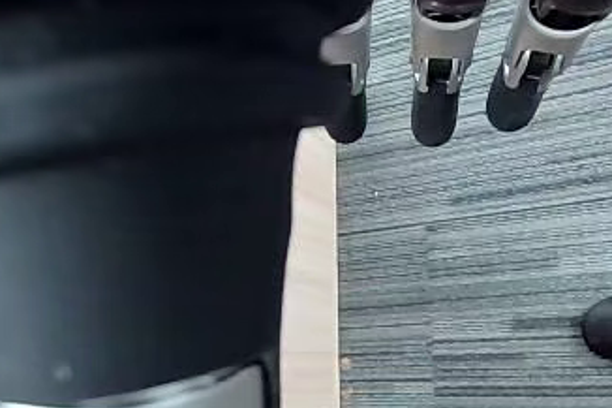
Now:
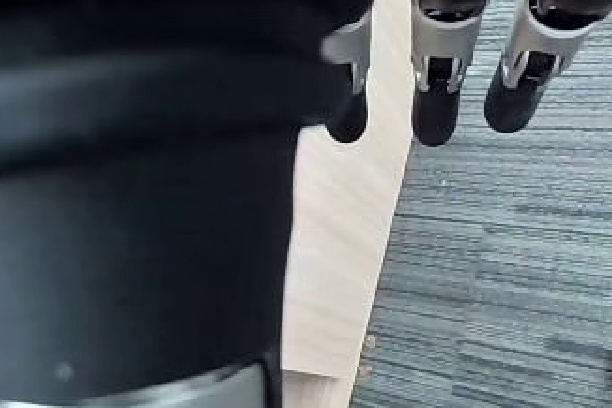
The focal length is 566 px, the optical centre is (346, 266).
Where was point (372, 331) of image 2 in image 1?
[345, 354]
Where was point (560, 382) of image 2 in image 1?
[533, 359]
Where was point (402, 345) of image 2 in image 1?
[377, 360]
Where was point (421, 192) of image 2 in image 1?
[358, 208]
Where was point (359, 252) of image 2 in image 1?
[313, 282]
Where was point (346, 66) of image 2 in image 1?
on the gripper
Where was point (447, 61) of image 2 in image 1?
on the gripper
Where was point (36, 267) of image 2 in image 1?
on the gripper
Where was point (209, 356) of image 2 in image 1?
on the gripper
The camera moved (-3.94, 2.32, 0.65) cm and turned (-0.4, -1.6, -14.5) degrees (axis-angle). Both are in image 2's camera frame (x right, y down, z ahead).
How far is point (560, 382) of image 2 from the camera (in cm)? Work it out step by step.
Same point in image 1: (533, 359)
Lens distortion: small
Without the rotation = (533, 359) rotated by (0.4, 1.6, 14.5) degrees = (521, 402)
Parallax in x = 521 - 560 = -39 px
Pixels from centre = 521 - 346 = 175 px
Depth = (focal length * move right - pixels from centre * move ahead) / parallax = (566 * (-3.94) - 175 * 0.65) / (-39) = (-2230.04 - 113.75) / (-39) = -2343.79 / (-39) = 60.1 cm
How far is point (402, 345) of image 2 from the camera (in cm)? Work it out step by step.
Same point in image 1: (377, 360)
Lens distortion: small
Without the rotation = (377, 360) rotated by (0.4, 1.6, 14.5) degrees = (369, 363)
Parallax in x = 369 - 402 = -33 px
Pixels from centre = 369 - 346 = 23 px
Depth = (focal length * move right - pixels from centre * move ahead) / parallax = (566 * (-3.94) - 23 * 0.65) / (-33) = (-2230.04 - 14.95) / (-33) = -2244.99 / (-33) = 68.0 cm
